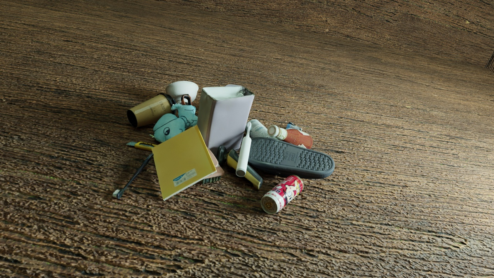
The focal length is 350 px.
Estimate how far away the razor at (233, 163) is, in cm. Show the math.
Edges: (217, 150), (262, 180)
Actual size across the view: about 15.0 cm
Size in pixels = sqrt((262 - 217)^2 + (180 - 150)^2) = 54 px
Distance from the camera = focal length * actual size / size in pixels = 350 * 15.0 / 54 = 97.2 cm
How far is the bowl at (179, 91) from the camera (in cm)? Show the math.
Edges: (165, 89), (198, 89)
Actual size across the view: about 11.7 cm
Size in pixels = 198 - 165 = 33 px
Distance from the camera = focal length * actual size / size in pixels = 350 * 11.7 / 33 = 124.1 cm
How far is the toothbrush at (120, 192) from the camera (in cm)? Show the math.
Edges: (152, 153), (114, 197)
Actual size across the view: about 14.5 cm
Size in pixels = sqrt((152 - 114)^2 + (197 - 153)^2) = 58 px
Distance from the camera = focal length * actual size / size in pixels = 350 * 14.5 / 58 = 87.5 cm
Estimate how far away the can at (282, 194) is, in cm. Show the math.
Edges: (262, 209), (301, 179)
Actual size across the view: about 12.5 cm
Size in pixels = sqrt((301 - 262)^2 + (209 - 179)^2) = 49 px
Distance from the camera = focal length * actual size / size in pixels = 350 * 12.5 / 49 = 89.3 cm
